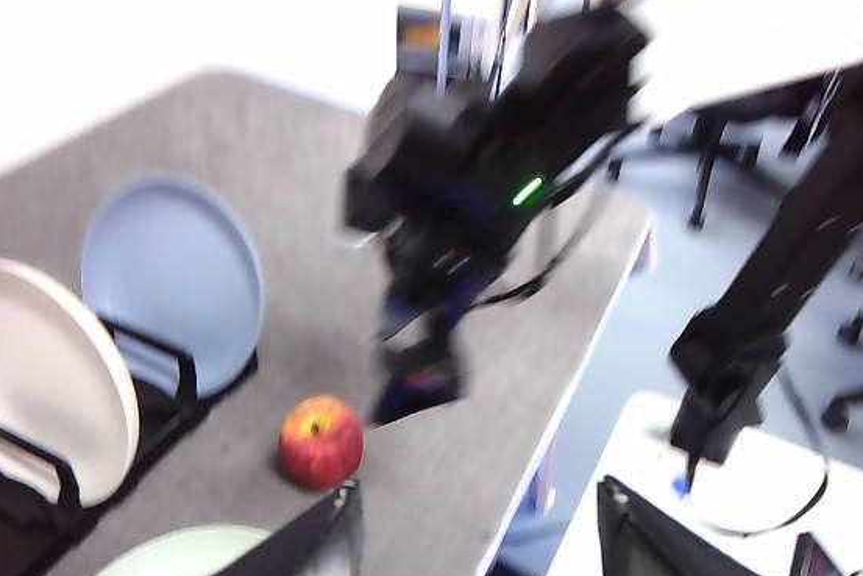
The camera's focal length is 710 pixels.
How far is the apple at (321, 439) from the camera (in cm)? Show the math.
Physical size: about 8.0 cm
Edge pixels: (321, 397), (321, 489)
Size in the image = 489 - 397 = 92 px
Depth = focal length * physical size / size in the image = 710 * 8.0 / 92 = 61.7 cm
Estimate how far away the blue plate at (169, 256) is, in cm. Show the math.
Physical size: about 19.3 cm
Edge pixels: (100, 209), (258, 335)
Size in the image = sqrt((258 - 100)^2 + (335 - 209)^2) = 202 px
Depth = focal length * physical size / size in the image = 710 * 19.3 / 202 = 67.8 cm
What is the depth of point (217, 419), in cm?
67.2
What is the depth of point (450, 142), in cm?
38.0
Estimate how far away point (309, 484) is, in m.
0.62
